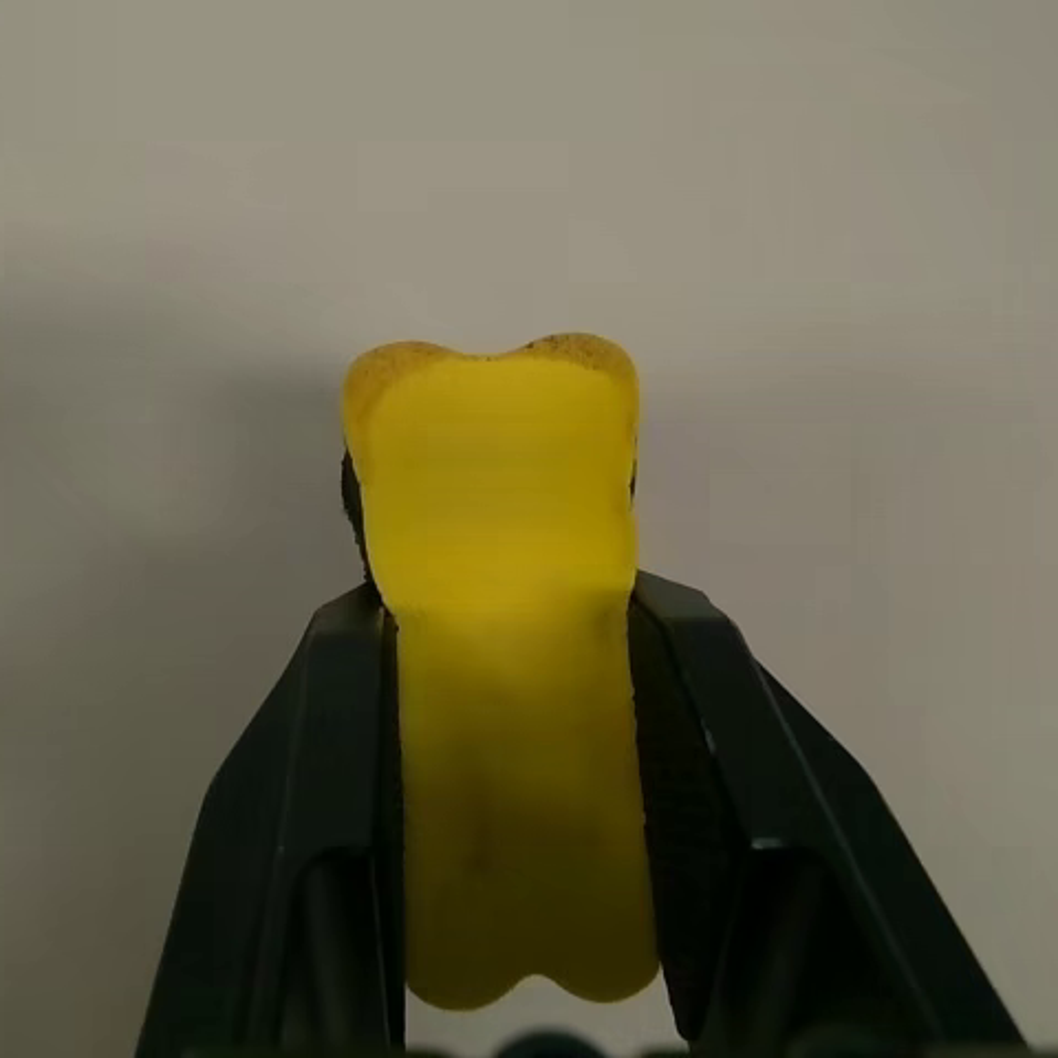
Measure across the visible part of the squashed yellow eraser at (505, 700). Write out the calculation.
Physical span ≈ 6.0 cm
Edge pixels: (488, 355), (519, 978)
Apparent span = √((519 − 488)² + (978 − 355)²) = 624 px
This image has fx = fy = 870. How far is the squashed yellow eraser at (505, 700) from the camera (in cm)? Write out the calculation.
Depth = focal length × physical span ÷ apparent span = 870 × 6.0 ÷ 624 = 8.4 cm
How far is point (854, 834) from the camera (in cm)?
6.2
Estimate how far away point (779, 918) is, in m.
0.062
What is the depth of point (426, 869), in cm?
7.7
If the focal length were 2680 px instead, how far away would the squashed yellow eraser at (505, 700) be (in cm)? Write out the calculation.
Depth = focal length × physical span ÷ apparent span = 2680 × 6.0 ÷ 624 = 25.8 cm
